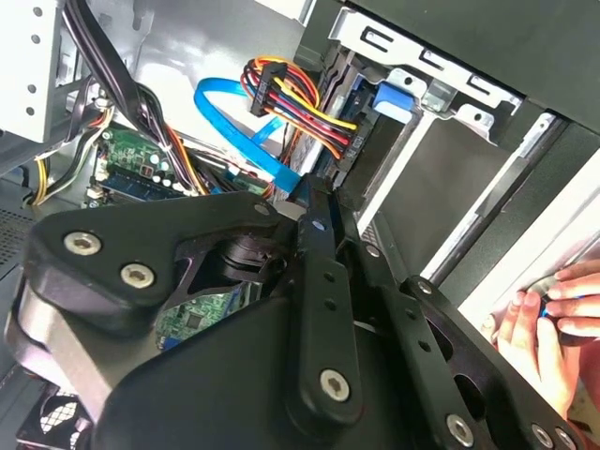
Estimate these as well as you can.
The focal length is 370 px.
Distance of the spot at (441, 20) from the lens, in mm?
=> 131 mm
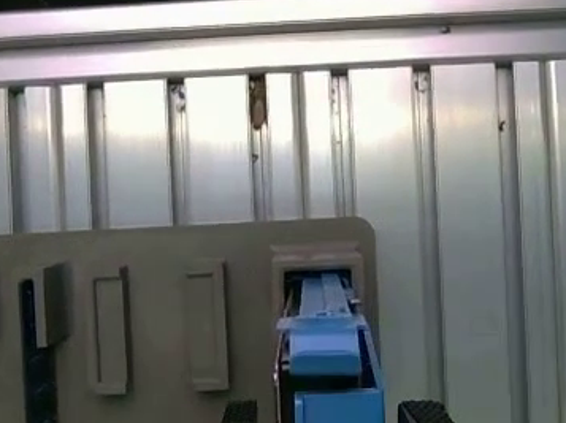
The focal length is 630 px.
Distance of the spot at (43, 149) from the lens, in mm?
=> 312 mm
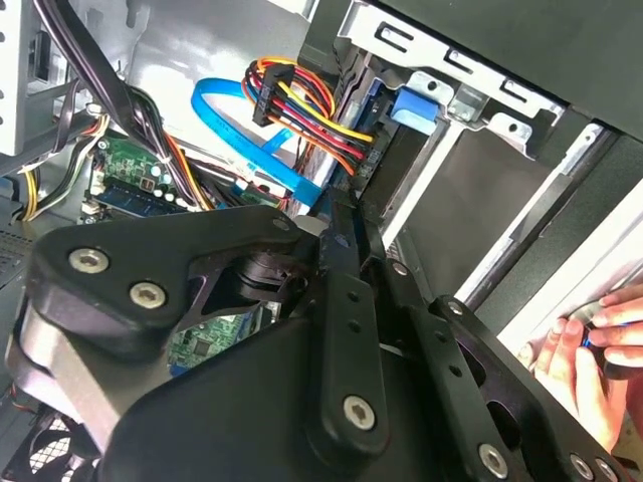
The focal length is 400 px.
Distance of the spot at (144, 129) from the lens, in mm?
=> 231 mm
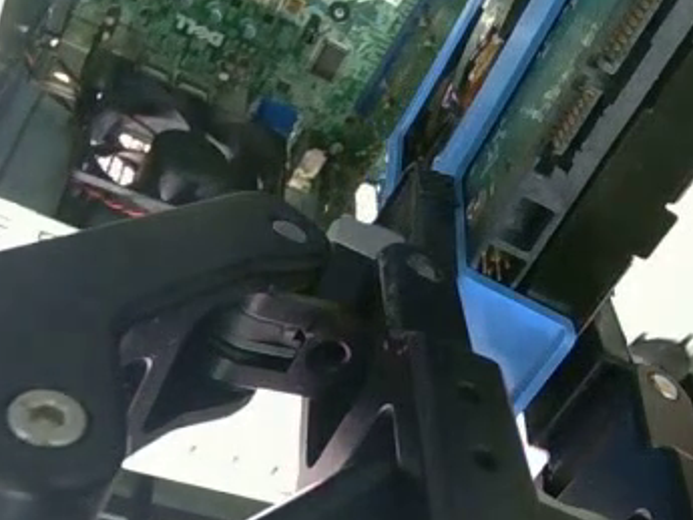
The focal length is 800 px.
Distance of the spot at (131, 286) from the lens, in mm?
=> 88 mm
